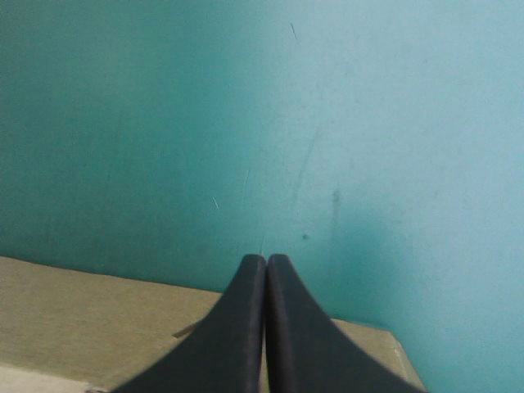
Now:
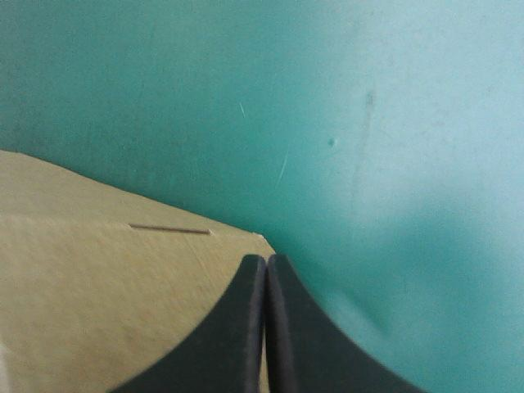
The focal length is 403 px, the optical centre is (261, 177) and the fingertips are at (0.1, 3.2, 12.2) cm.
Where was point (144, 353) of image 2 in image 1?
out of view
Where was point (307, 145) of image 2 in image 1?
[282, 238]
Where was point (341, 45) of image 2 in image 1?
[306, 148]
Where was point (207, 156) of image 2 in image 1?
[183, 249]
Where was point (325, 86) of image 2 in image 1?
[294, 185]
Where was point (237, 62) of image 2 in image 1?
[205, 160]
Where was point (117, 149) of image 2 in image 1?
[82, 241]
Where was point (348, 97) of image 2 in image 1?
[317, 195]
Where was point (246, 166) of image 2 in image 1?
[225, 258]
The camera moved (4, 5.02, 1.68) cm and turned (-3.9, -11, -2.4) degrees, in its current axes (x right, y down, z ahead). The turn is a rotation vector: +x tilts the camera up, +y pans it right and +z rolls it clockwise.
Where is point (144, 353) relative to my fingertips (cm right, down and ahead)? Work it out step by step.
In image 1: out of view, so can't triangulate
Depth by eye ≈ 13.5 cm
Right of the camera ≈ -3.8 cm
Down from the camera ≈ 5.8 cm
Offset = (right, down, depth) - fingertips = (-3.8, 5.8, 13.5) - (0.1, 3.2, 12.2) = (-3.9, 2.6, 1.3) cm
Is that point where the fingertips would close? no
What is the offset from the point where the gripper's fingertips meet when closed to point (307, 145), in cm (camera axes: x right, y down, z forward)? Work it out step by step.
In image 1: (282, 238)
Lens distortion: small
Without the rotation = (282, 238) rotated by (3.9, 11, 2.4) degrees = (359, 214)
Parallax in y = 214 - 145 = 69 px
Pixels from centre = 214 - 177 = 37 px
Depth = (focal length * move down - pixels from centre * move ahead) / parallax = (403 * 5.02 - 37 * 1.68) / 69 = (2023.06 - 62.16) / 69 = 1960.9 / 69 = 28.4 cm
Right of the camera = (x - centre x) * depth / focal length = (307 - 261) * 28.4 / 403 = 3.2 cm
Down from the camera = (y - centre y) * depth / focal length = (145 - 177) * 28.4 / 403 = -2.3 cm
Offset = (right, down, depth) - fingertips = (3.2, -2.3, 28.4) - (0.1, 3.2, 12.2) = (3.1, -5.5, 16.2) cm
Is that point where the fingertips would close? no
